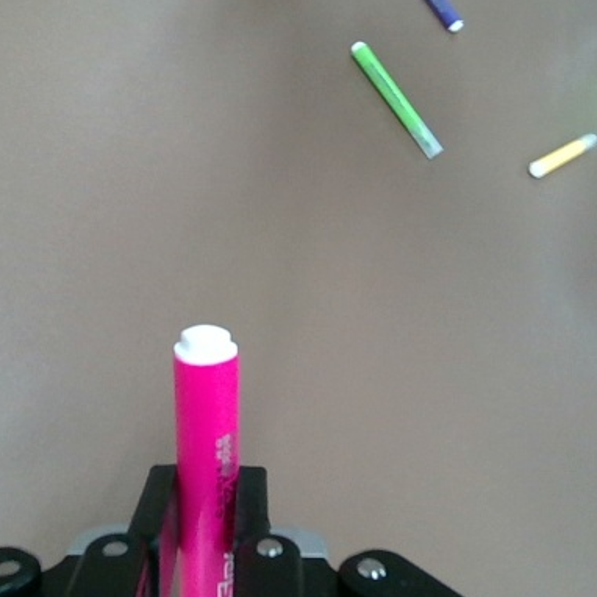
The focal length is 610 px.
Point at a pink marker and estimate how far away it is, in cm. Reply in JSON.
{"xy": [205, 353], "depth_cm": 14.0}
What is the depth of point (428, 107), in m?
0.608
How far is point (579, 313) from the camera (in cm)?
58.6
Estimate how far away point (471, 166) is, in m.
0.601
